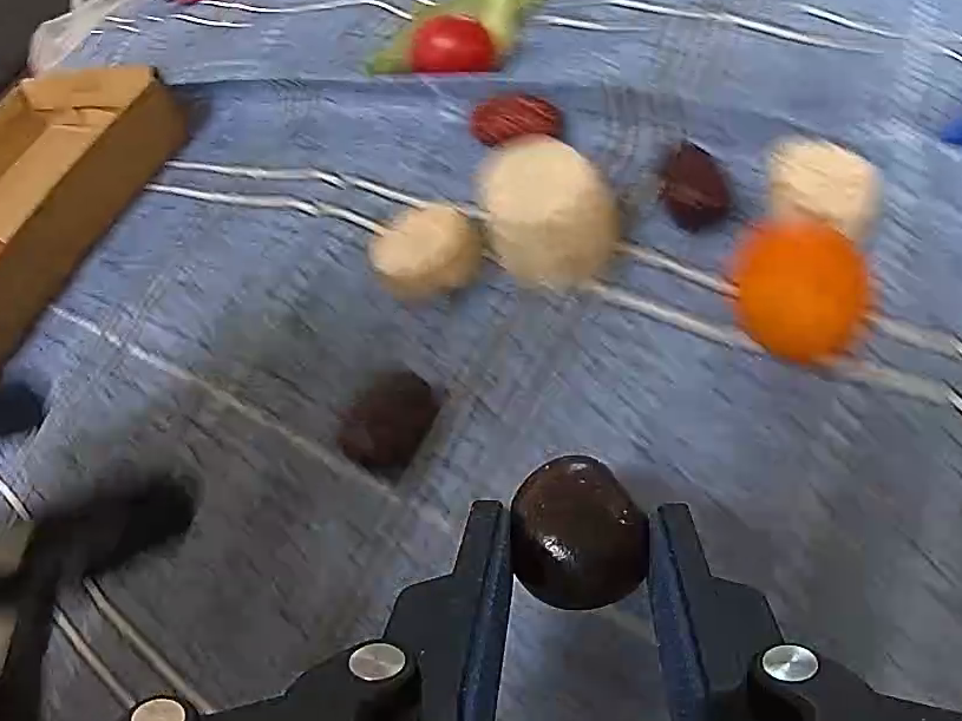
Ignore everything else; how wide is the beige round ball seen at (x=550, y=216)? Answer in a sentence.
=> The real-world width of the beige round ball seen at (x=550, y=216) is close to 3.2 cm.
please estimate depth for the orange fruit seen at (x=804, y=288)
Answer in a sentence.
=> In this image, the depth of the orange fruit seen at (x=804, y=288) is roughly 14.7 cm.
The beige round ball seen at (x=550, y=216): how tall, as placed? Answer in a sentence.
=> As it sits, the beige round ball seen at (x=550, y=216) is 2.9 cm tall.
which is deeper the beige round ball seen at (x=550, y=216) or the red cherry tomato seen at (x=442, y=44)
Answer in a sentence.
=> Given the beige round ball seen at (x=550, y=216) and the red cherry tomato seen at (x=442, y=44), the farther one from the lens is the red cherry tomato.
